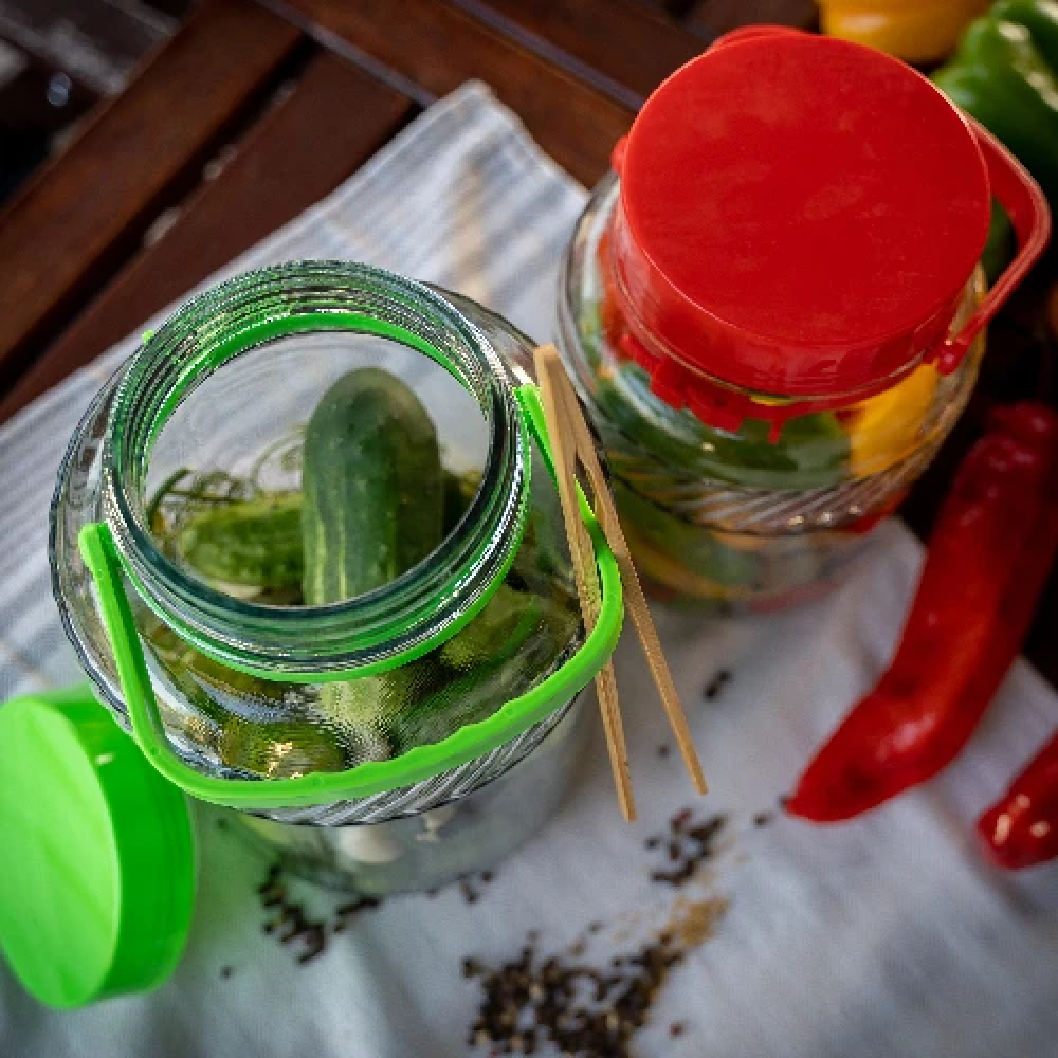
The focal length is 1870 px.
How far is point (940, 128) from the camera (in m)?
0.560
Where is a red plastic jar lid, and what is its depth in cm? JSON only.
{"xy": [798, 214], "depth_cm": 54.2}
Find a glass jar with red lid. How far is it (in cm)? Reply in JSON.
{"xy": [783, 307], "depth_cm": 53.4}
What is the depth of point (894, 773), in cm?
68.0
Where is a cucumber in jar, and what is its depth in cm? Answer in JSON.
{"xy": [369, 530], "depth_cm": 56.4}
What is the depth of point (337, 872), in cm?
66.2
